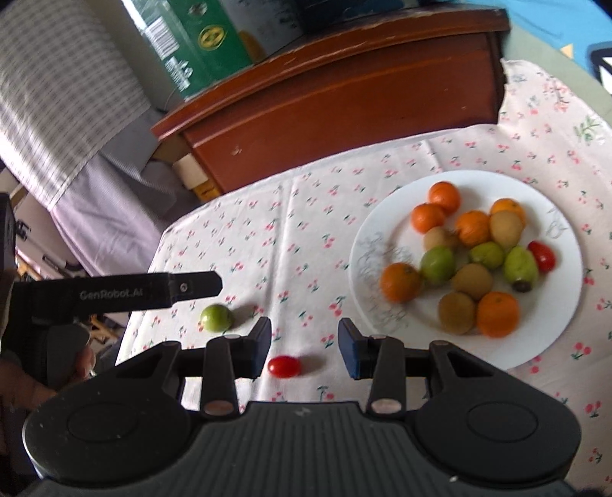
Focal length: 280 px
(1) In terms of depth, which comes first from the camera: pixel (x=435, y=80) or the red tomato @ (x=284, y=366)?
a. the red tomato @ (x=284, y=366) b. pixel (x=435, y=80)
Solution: a.
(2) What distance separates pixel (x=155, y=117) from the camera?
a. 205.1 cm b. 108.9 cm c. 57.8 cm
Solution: c.
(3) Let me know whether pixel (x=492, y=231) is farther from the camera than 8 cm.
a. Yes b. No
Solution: a.
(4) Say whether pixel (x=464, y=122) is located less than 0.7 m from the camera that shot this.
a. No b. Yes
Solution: b.
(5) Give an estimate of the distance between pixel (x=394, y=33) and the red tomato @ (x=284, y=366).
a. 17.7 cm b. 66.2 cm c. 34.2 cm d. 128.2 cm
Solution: c.
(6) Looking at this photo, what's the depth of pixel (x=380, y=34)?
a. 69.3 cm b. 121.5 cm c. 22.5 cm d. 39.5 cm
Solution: c.
